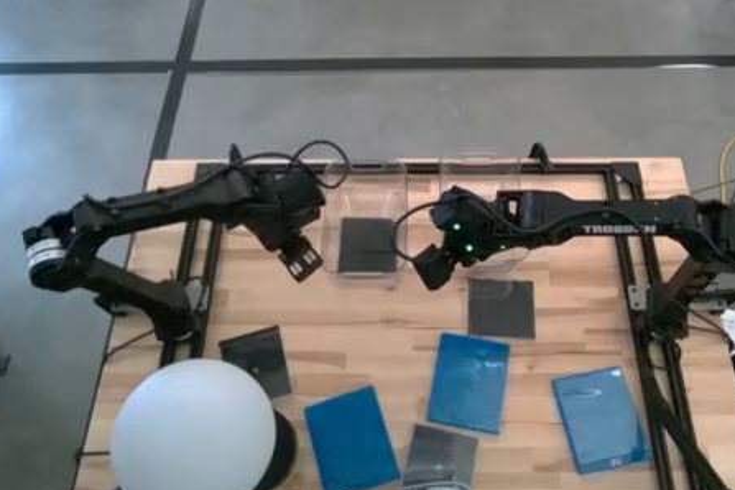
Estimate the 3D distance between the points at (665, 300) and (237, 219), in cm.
70.1
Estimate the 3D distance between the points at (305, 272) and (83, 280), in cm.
31.1
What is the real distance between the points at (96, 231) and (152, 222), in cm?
6.5
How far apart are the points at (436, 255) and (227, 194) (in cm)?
32.1
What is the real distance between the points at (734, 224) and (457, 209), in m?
0.358
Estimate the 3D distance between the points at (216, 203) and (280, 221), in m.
0.140
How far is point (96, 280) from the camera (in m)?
0.743
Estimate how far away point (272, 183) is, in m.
0.779
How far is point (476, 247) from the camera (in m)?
0.804
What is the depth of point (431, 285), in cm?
81.8
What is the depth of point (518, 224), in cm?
71.9
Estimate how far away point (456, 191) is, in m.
0.750
